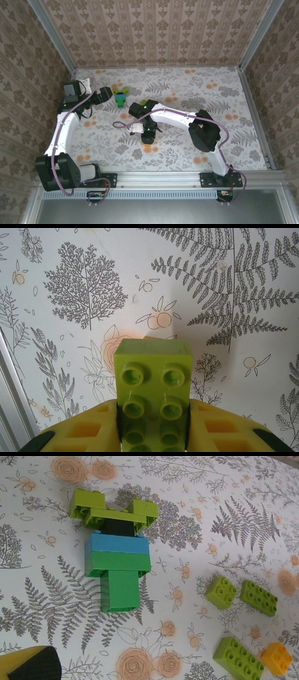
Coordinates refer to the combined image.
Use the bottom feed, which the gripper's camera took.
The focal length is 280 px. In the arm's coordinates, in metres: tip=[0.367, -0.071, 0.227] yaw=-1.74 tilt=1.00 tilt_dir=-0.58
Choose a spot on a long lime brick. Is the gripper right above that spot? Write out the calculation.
Long lime brick: pixel (238, 661)
Where the gripper would land: (75, 674)
Offset right in the picture: about 0.181 m
Offset up in the picture: about 0.014 m
Picture right, in the arm's axes = (cos(yaw), sin(yaw)) = (cos(-1.74), sin(-1.74)) = (-0.168, -0.986)
Picture up, in the arm's axes = (-sin(yaw), cos(yaw)) = (0.986, -0.168)
Move = offset right * picture right + offset up * picture up = 0.181 * (-0.168, -0.986) + 0.014 * (0.986, -0.168) = (-0.017, -0.181) m
Target = tip + move = (0.367, -0.071) + (-0.017, -0.181) = (0.350, -0.252) m
Distance to move = sqrt((-0.017)^2 + (-0.181)^2) = 0.182 m
Lined up (within 0.02 m)? 0.182 >= 0.02, so no
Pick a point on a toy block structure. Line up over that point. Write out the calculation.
Toy block structure: pixel (116, 551)
Where the gripper would land: (75, 674)
Offset right in the picture: about 0.018 m
Offset up in the picture: about 0.117 m
Picture right, in the arm's axes = (cos(yaw), sin(yaw)) = (cos(-1.74), sin(-1.74)) = (-0.168, -0.986)
Picture up, in the arm's axes = (-sin(yaw), cos(yaw)) = (0.986, -0.168)
Move = offset right * picture right + offset up * picture up = 0.018 * (-0.168, -0.986) + 0.117 * (0.986, -0.168) = (0.112, -0.037) m
Target = tip + move = (0.367, -0.071) + (0.112, -0.037) = (0.479, -0.108) m
Distance to move = sqrt(0.112^2 + (-0.037)^2) = 0.118 m
Already lined up (within 0.02 m)? 0.118 >= 0.02, so no
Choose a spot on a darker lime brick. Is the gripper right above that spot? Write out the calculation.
Darker lime brick: pixel (258, 597)
Where the gripper would land: (75, 674)
Offset right in the picture: about 0.233 m
Offset up in the picture: about 0.102 m
Picture right, in the arm's axes = (cos(yaw), sin(yaw)) = (cos(-1.74), sin(-1.74)) = (-0.168, -0.986)
Picture up, in the arm's axes = (-sin(yaw), cos(yaw)) = (0.986, -0.168)
Move = offset right * picture right + offset up * picture up = 0.233 * (-0.168, -0.986) + 0.102 * (0.986, -0.168) = (0.061, -0.247) m
Target = tip + move = (0.367, -0.071) + (0.061, -0.247) = (0.428, -0.318) m
Distance to move = sqrt(0.061^2 + (-0.247)^2) = 0.254 m
Lined up (within 0.02 m)? 0.254 >= 0.02, so no
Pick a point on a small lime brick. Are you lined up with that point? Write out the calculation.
Small lime brick: pixel (221, 591)
Where the gripper would land: (75, 674)
Offset right in the picture: about 0.162 m
Offset up in the picture: about 0.099 m
Picture right, in the arm's axes = (cos(yaw), sin(yaw)) = (cos(-1.74), sin(-1.74)) = (-0.168, -0.986)
Picture up, in the arm's axes = (-sin(yaw), cos(yaw)) = (0.986, -0.168)
Move = offset right * picture right + offset up * picture up = 0.162 * (-0.168, -0.986) + 0.099 * (0.986, -0.168) = (0.070, -0.176) m
Target = tip + move = (0.367, -0.071) + (0.070, -0.176) = (0.437, -0.247) m
Distance to move = sqrt(0.070^2 + (-0.176)^2) = 0.189 m
Lined up (within 0.02 m)? 0.189 >= 0.02, so no
